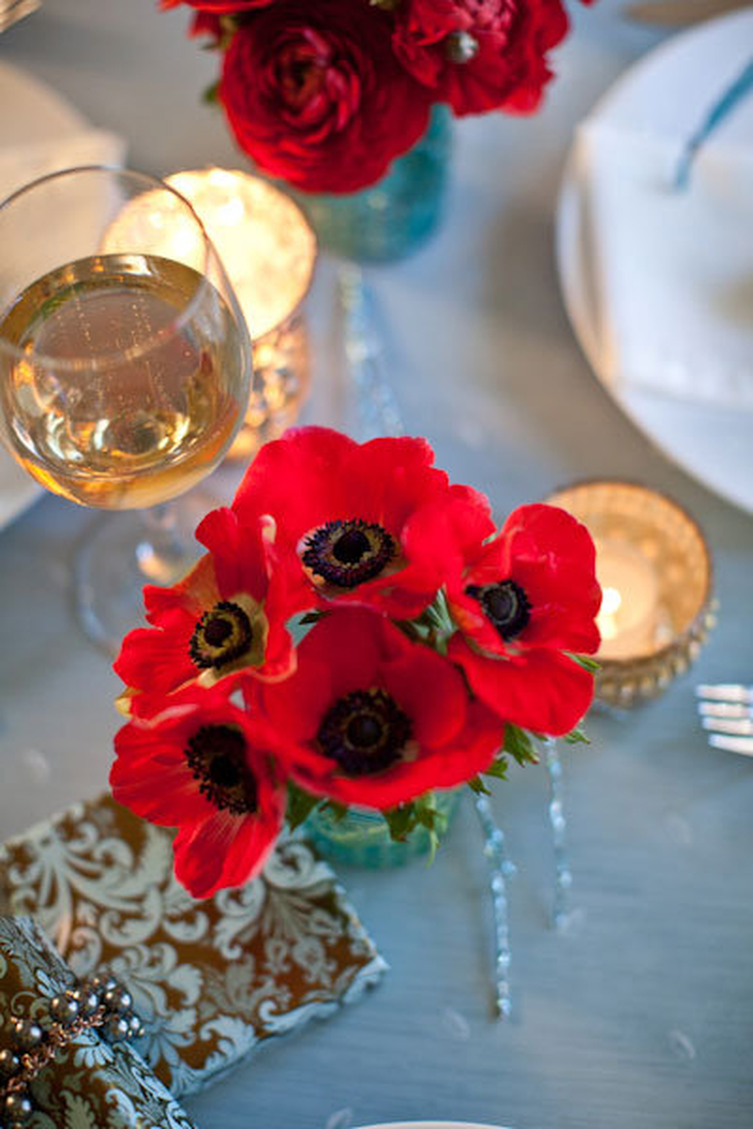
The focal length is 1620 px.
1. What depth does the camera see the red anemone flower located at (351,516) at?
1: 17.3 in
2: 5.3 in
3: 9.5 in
1: 17.3 in
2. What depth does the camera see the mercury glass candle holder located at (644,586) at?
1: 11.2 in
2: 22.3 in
2: 22.3 in
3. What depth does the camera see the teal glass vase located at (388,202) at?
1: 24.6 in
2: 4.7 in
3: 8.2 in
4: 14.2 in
1: 24.6 in
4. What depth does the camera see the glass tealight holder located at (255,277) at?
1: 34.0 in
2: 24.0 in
2: 24.0 in
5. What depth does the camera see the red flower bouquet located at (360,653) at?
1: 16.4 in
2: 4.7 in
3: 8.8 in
1: 16.4 in
